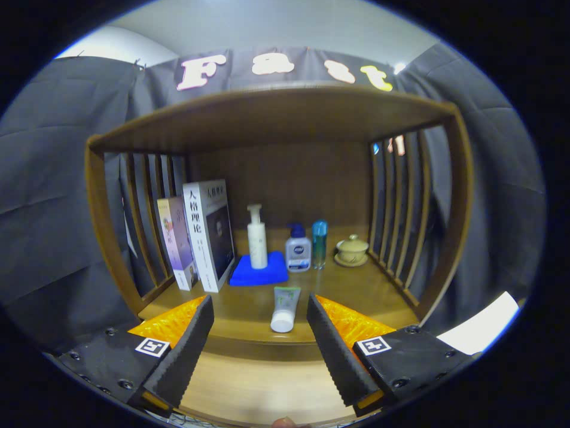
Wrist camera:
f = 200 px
Input: Report the depth value at the surface at (234,322).
Options: 28.8 cm | 66.6 cm | 43.8 cm | 101.3 cm
Output: 28.8 cm
Input: Can you tell how far the surface at (246,361) is from the camera?
Options: 43.0 cm | 23.7 cm
Output: 23.7 cm
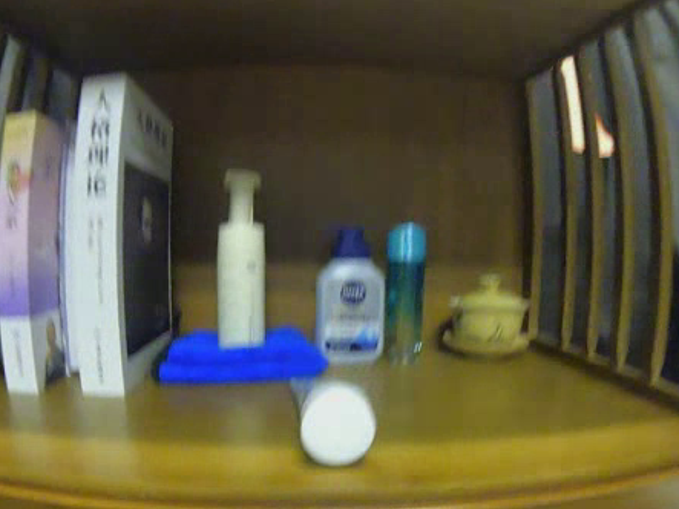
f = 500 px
Input: Report the depth value at the surface at (455,3).
Options: 33.7 cm | 72.9 cm
Output: 33.7 cm
Input: Can you tell how far the surface at (212,259) is from the camera?
Options: 48.6 cm | 68.5 cm | 34.5 cm
Output: 48.6 cm
